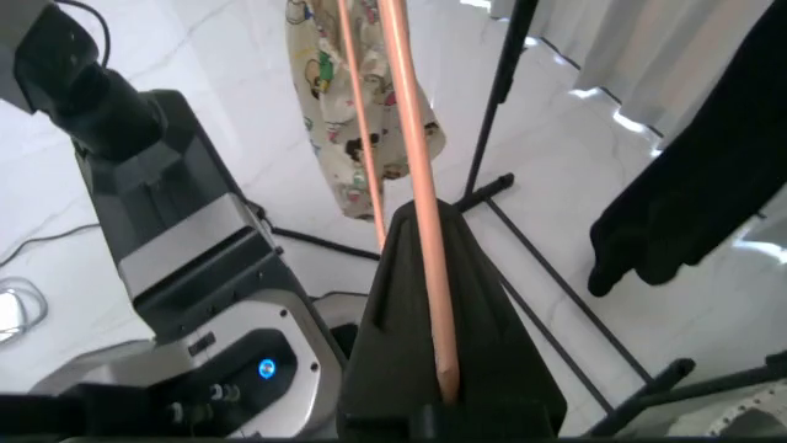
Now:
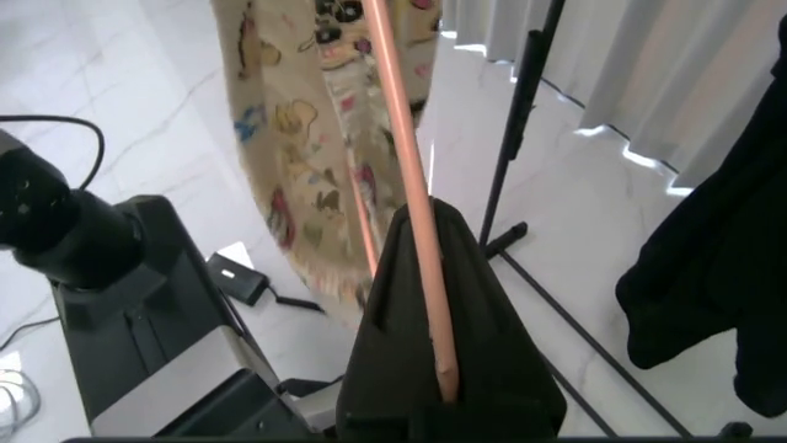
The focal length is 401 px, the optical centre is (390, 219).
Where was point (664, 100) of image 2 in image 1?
[656, 64]
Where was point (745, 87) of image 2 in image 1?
[732, 53]
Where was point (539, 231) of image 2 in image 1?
[524, 183]
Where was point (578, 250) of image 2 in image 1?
[560, 203]
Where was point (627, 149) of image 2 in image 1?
[618, 113]
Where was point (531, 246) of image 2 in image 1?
[516, 196]
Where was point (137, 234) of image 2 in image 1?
[155, 116]
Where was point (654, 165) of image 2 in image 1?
[642, 130]
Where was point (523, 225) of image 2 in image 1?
[510, 176]
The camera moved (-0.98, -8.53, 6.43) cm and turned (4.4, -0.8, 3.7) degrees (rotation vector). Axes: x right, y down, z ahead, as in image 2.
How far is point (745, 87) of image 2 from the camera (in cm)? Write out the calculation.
In image 1: (732, 53)
Lens distortion: small
With the camera's turn undone = (732, 53) rotated by (-4.4, 0.8, -3.7) degrees = (721, 65)
Parallax in x = 721 - 745 = -24 px
Pixels from centre = 721 - 390 = 331 px
Depth = (focal length * move right - pixels from centre * move ahead) / parallax = (401 * (-0.98) - 331 * 6.43) / (-24) = (-392.98 - 2128.33) / (-24) = -2521.31 / (-24) = 105.1 cm
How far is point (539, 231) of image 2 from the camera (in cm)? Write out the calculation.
In image 1: (524, 183)
Lens distortion: small
With the camera's turn undone = (524, 183) rotated by (-4.4, 0.8, -3.7) degrees = (528, 205)
Parallax in y = 205 - 231 = -26 px
Pixels from centre = 205 - 219 = -14 px
Depth = (focal length * move down - pixels from centre * move ahead) / parallax = (401 * (-8.53) - (-14) * 6.43) / (-26) = (-3420.53 - (-90.02)) / (-26) = -3330.51 / (-26) = 128.1 cm
